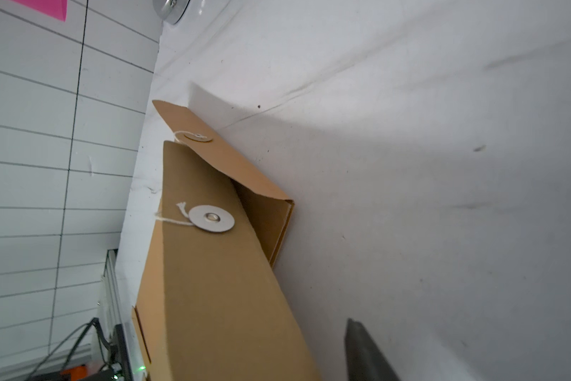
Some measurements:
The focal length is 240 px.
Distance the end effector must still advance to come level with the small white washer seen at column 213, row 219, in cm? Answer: 5.7 cm.
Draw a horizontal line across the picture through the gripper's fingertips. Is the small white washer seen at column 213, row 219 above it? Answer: Yes.
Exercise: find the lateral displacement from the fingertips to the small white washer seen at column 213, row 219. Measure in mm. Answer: 48 mm left.
